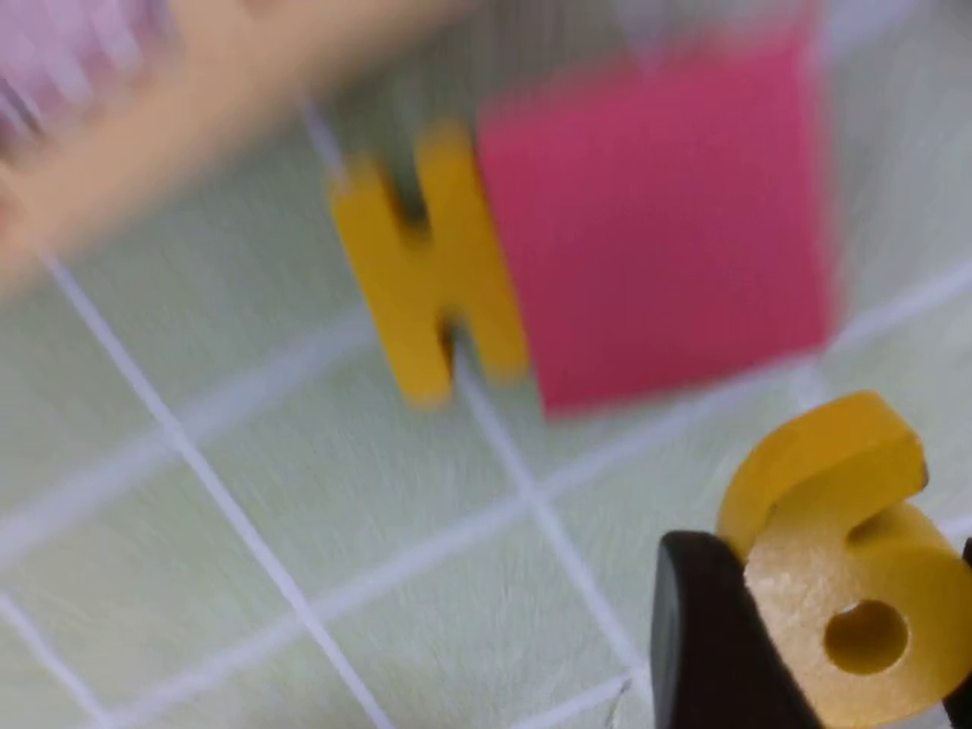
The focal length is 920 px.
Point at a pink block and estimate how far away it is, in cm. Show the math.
Pixel: (656, 198)
Edge pixels: (507, 260), (819, 182)
Span in pixels = √((819 − 507)² + (260 − 182)²) = 322 px
Physical span ≈ 4.1 cm
Depth = focal length × physical span / span in pixels = 920 × 4.1 / 322 = 11.7 cm
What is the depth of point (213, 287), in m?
0.164
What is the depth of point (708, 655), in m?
0.084
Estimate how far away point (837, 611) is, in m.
0.107
